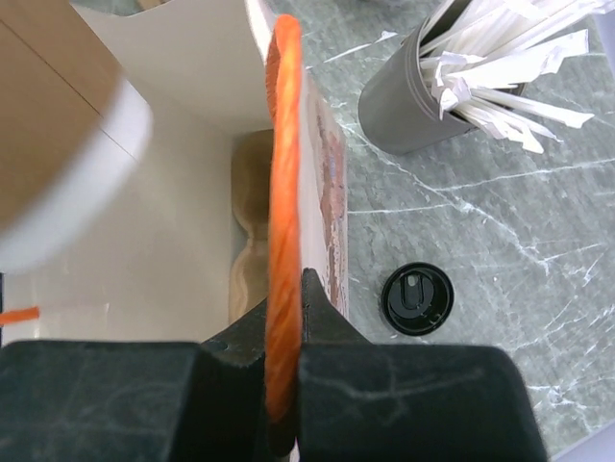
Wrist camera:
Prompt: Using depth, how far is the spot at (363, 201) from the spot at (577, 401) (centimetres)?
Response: Estimated: 41.3 centimeters.

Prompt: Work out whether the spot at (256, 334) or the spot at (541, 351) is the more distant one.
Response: The spot at (541, 351), I'd say.

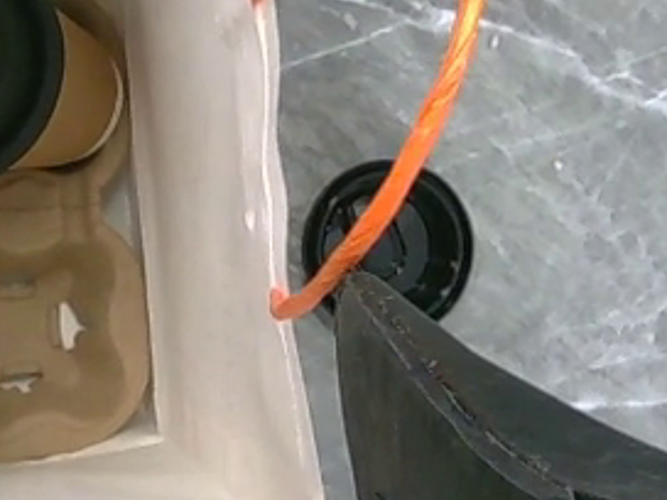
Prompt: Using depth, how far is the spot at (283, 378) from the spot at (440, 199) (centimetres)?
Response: Estimated: 28.3 centimeters.

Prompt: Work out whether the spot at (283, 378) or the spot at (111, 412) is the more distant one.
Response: The spot at (111, 412), I'd say.

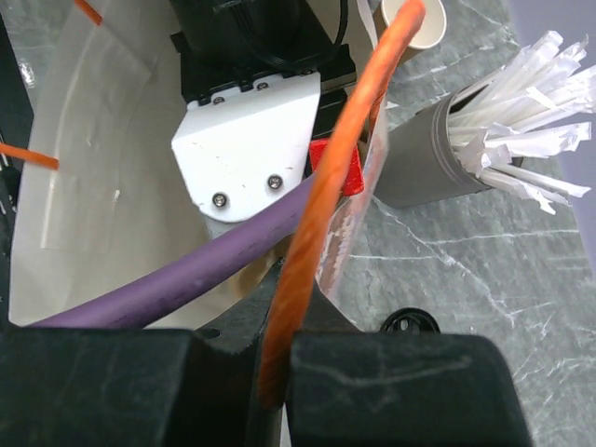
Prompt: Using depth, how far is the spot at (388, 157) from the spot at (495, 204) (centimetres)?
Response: Estimated: 22.9 centimeters.

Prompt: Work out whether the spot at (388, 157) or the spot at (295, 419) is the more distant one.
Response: The spot at (388, 157), I'd say.

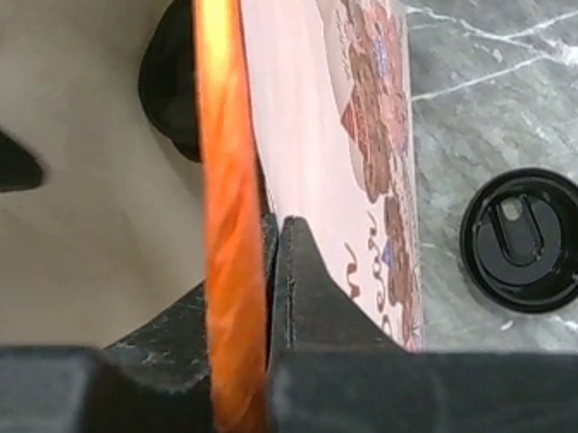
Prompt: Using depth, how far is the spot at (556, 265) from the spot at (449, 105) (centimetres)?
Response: Estimated: 12.2 centimeters.

